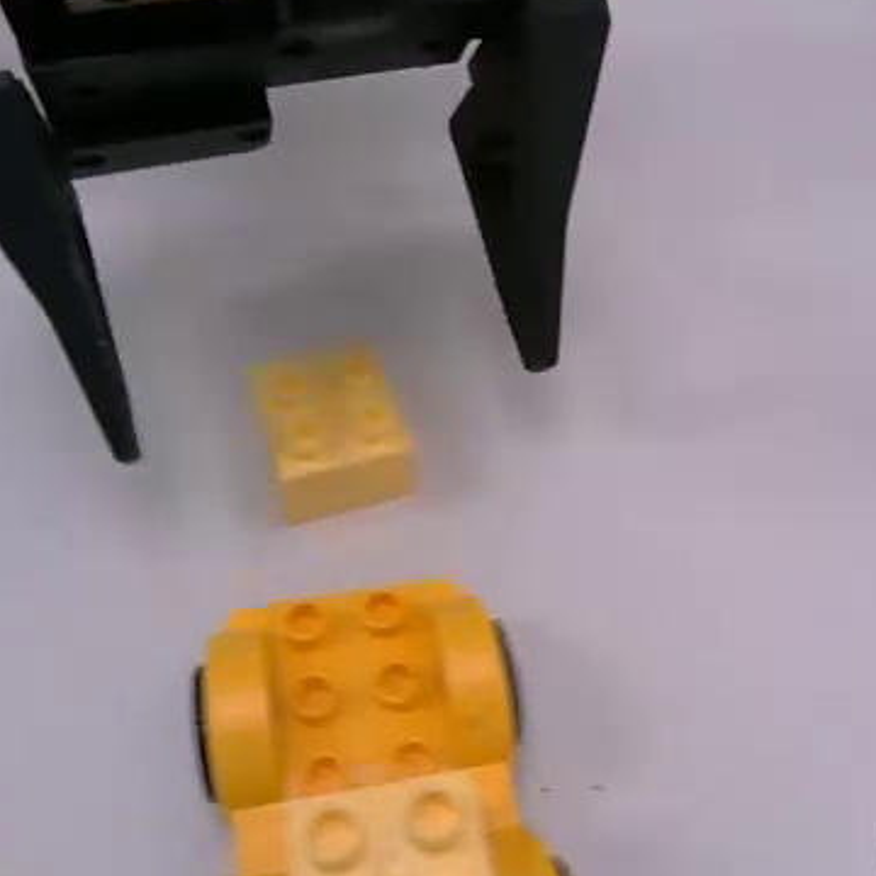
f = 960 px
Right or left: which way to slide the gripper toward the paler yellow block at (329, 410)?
Easy: left.
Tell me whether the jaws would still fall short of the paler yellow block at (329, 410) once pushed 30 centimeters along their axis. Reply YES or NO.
NO.
